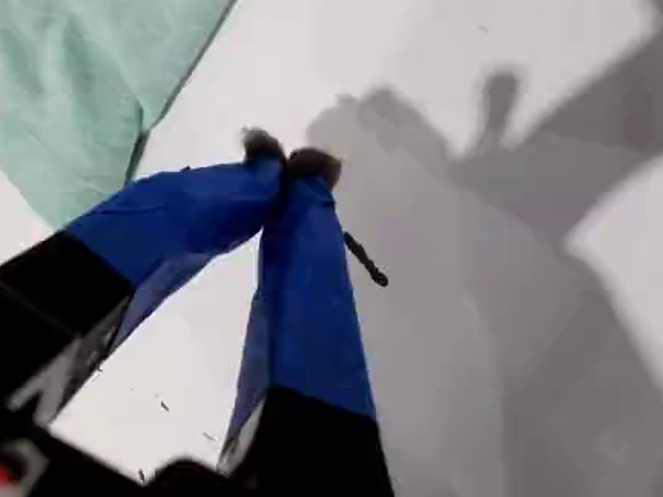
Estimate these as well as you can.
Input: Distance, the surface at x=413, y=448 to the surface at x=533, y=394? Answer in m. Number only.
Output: 0.035
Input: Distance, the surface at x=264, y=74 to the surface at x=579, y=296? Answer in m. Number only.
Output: 0.089
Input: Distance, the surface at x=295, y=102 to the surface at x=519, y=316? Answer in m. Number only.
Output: 0.071
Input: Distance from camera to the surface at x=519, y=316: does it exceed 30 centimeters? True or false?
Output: false
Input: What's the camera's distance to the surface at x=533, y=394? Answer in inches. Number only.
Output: 6.3
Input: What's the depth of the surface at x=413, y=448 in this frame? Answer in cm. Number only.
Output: 18.1
